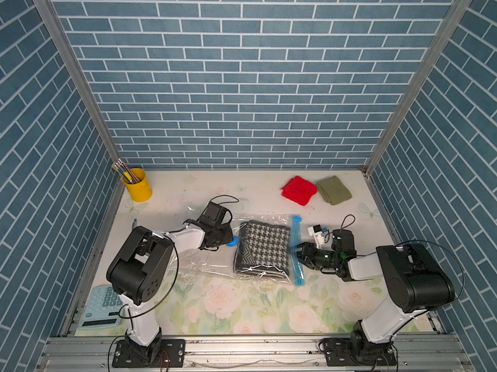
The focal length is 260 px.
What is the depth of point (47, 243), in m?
0.767
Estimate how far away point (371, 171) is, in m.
1.250
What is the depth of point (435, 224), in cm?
85.6
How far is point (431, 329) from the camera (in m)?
0.805
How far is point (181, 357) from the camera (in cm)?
73.9
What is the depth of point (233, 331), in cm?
79.0
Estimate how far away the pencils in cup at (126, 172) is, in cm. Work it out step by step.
Real size ≈ 11.6 cm
Endpoints: (116, 162), (137, 183)
Size in pixels = √((137 − 116)² + (183 − 162)²) = 30 px
Distance = focal length × real size ÷ size in pixels = 260 × 11.6 ÷ 30 = 100.5 cm
